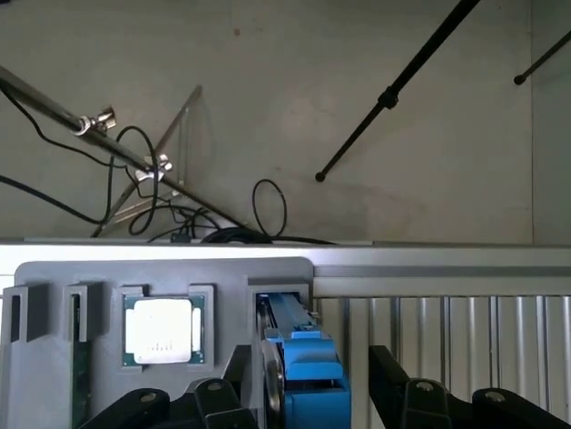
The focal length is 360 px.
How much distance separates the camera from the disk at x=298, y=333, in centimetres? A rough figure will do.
about 11 cm
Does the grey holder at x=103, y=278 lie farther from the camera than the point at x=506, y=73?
no
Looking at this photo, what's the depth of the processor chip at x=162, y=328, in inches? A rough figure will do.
about 9 in
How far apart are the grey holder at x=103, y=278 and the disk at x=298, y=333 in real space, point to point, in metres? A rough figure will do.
about 0.19 m
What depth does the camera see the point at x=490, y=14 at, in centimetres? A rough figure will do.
about 126 cm
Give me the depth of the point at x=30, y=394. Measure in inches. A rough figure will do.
about 9 in
